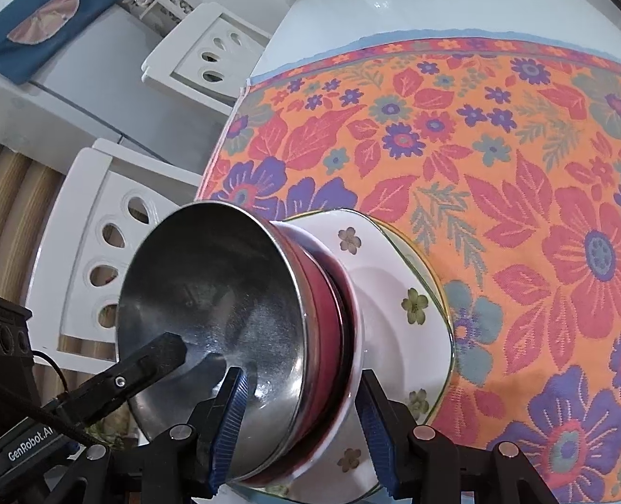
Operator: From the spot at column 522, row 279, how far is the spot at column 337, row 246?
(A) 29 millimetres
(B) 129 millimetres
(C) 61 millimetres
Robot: B
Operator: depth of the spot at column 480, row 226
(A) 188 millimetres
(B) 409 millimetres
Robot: A
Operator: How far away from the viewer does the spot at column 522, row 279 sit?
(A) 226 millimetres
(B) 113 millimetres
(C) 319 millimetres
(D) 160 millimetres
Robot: D
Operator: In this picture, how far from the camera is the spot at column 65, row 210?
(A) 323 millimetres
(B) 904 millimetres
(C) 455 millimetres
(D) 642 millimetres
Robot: A
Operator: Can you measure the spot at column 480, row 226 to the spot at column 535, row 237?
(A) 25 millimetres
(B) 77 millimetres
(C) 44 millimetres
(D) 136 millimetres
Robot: C
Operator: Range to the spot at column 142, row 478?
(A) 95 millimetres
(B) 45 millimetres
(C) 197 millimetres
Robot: B
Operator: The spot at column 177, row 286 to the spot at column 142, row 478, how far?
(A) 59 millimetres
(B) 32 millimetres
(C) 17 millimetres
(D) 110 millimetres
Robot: D
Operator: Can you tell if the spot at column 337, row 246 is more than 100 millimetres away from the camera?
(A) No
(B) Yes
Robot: B
